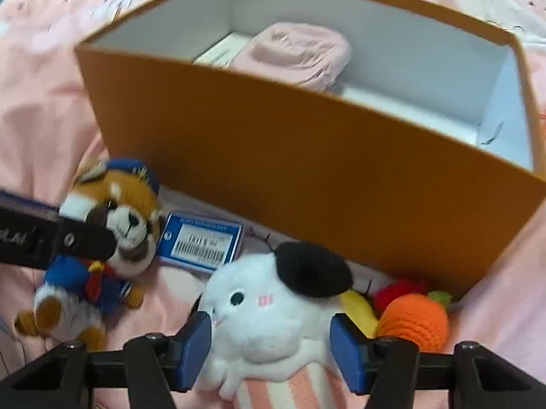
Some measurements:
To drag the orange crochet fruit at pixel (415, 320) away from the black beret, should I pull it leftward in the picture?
No.
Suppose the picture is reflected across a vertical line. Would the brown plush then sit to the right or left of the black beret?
Right.
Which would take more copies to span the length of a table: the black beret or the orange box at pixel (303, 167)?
The black beret.
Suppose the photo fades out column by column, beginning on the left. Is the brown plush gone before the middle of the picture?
Yes.
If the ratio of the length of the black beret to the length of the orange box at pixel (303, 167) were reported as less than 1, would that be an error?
No.
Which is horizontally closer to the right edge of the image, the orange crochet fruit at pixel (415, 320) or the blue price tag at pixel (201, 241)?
The orange crochet fruit.
